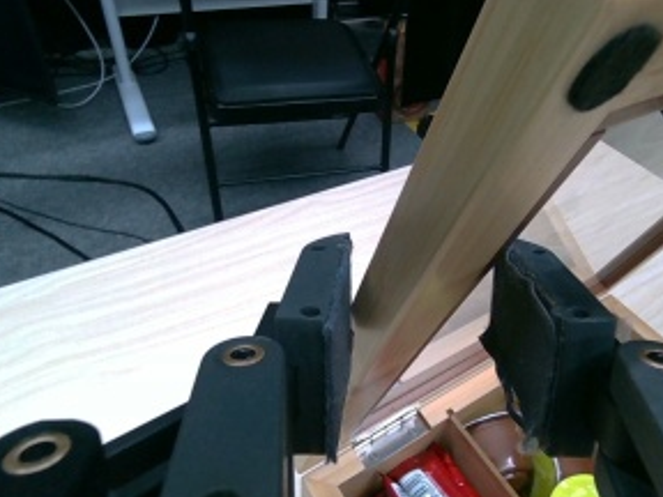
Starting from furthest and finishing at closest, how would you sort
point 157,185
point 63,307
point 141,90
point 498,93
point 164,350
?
point 141,90, point 157,185, point 63,307, point 164,350, point 498,93

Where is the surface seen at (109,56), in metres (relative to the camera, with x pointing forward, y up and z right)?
(1.938, 0.710, -0.813)

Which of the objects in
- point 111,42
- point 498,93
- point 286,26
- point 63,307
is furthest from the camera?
point 111,42

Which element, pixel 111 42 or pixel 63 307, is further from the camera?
pixel 111 42

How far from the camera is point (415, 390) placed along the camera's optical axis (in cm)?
25.0

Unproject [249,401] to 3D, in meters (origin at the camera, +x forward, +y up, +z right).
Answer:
(0.062, -0.019, -0.010)

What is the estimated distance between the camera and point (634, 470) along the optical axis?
2.61 inches

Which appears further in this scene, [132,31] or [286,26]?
[132,31]

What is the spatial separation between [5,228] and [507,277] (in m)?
1.509

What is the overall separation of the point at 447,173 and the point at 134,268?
0.383 metres

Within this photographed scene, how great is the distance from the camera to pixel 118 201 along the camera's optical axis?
144.1 cm

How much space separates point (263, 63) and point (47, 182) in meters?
0.754

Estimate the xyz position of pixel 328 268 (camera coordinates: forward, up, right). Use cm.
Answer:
(9.2, -0.4, 0.0)

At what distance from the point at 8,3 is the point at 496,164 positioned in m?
1.687

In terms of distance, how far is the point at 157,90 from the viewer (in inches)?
74.10

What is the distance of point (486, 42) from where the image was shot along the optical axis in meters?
0.059

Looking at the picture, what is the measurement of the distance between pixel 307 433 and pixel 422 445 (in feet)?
0.616

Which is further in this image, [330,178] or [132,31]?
[132,31]

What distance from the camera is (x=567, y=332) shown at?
2.81 inches

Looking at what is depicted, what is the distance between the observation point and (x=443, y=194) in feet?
0.243

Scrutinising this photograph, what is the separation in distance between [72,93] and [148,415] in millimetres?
1817

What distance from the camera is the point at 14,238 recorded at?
1315mm

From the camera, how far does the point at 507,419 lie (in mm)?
261
